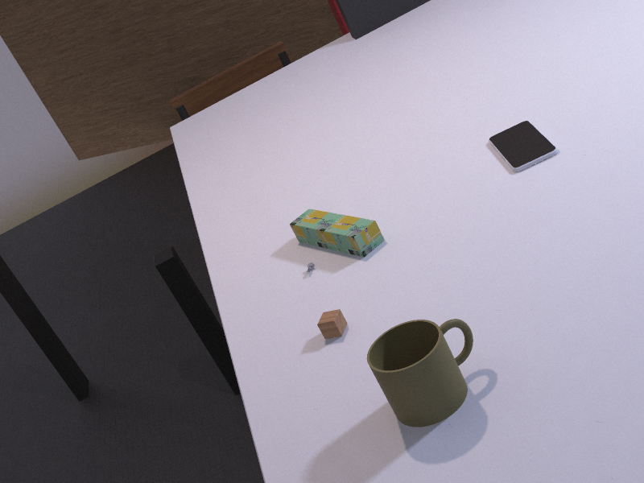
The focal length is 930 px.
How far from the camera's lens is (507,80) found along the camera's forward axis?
1806mm

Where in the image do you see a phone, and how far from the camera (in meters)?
[522, 146], 1.519 meters

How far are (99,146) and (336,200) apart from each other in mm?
4862

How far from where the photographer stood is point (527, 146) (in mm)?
1511

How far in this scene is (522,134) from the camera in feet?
5.10

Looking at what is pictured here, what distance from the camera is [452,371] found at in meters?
1.04

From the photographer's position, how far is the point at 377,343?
3.552 ft

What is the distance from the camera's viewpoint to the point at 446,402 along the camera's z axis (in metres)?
1.04

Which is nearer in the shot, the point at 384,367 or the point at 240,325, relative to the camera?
the point at 384,367

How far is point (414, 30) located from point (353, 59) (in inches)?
6.69

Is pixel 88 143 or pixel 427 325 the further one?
pixel 88 143

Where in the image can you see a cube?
(332, 324)

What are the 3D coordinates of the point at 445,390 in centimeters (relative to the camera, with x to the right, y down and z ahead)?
(13.7, 16.5, 103.4)

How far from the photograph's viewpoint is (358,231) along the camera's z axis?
1.45 meters

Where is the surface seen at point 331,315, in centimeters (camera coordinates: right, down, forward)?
(1.3, 10.3, 129.0)

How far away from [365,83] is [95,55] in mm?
3951

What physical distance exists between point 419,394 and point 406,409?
0.092 ft

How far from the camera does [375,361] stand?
107.6 cm

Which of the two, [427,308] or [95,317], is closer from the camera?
[427,308]
